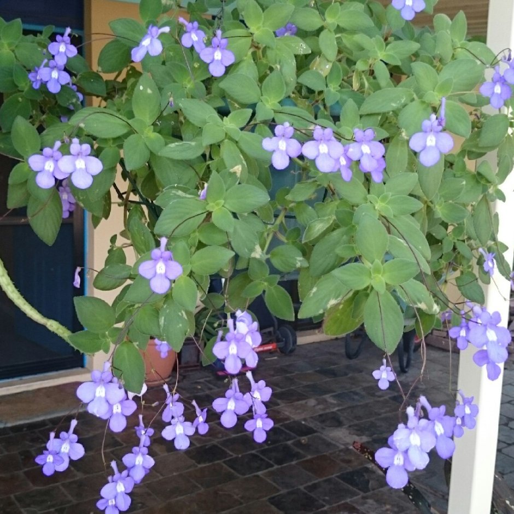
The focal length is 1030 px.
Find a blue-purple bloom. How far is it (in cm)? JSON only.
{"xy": [161, 268], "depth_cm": 86.1}
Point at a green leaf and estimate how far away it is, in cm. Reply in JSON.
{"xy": [383, 321], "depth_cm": 88.7}
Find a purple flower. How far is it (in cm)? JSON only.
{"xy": [415, 438], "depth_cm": 86.3}
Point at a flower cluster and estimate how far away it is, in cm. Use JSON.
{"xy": [329, 151], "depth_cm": 92.5}
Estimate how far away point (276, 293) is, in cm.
106.9
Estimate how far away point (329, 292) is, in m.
0.93
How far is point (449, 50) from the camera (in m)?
1.09
